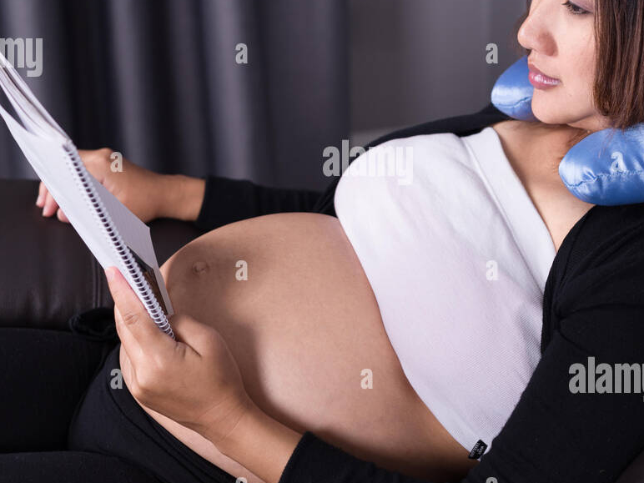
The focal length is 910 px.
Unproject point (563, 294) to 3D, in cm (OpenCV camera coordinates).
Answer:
(25, 6, 94)

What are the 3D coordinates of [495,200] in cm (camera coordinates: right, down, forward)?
(20, -5, 107)

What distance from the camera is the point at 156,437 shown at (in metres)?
1.03

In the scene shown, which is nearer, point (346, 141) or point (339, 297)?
point (339, 297)

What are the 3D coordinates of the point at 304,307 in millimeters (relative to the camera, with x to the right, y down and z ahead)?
(-19, 76, 1055)

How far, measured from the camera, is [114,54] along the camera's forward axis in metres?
2.09

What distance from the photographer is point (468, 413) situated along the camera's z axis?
0.99 m

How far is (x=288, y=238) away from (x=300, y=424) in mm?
243

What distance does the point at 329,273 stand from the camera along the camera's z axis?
1091 millimetres

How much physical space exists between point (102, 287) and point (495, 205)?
1.95ft

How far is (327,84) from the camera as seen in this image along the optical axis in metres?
2.23

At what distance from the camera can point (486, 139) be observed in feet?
3.78

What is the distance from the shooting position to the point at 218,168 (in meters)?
2.21

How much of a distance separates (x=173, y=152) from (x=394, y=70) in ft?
2.13

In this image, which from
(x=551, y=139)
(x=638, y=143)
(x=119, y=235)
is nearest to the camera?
(x=119, y=235)

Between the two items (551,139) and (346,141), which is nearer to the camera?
(551,139)

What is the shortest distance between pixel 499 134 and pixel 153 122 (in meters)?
1.14

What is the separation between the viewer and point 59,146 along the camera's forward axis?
2.23 ft

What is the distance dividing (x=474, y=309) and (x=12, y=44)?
1.38 metres

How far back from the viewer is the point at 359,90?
2457mm

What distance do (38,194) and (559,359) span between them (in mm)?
842

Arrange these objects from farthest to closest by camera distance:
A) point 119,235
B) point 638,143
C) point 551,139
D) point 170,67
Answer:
point 170,67 > point 551,139 > point 638,143 > point 119,235

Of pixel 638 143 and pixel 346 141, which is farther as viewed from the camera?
pixel 346 141
